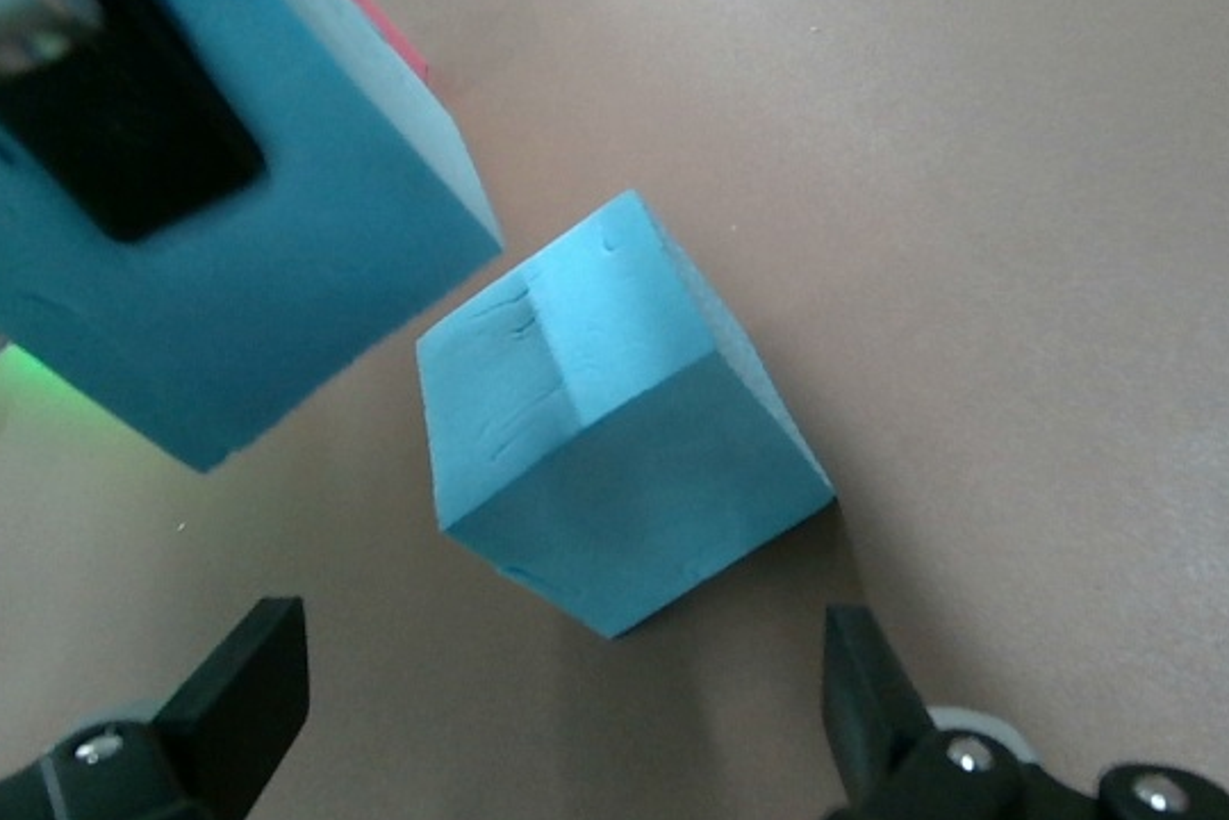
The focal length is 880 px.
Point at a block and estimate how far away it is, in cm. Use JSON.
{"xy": [617, 452], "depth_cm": 16.3}
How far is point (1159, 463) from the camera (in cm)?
16.4
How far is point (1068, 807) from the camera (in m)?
0.101
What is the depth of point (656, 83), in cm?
33.7
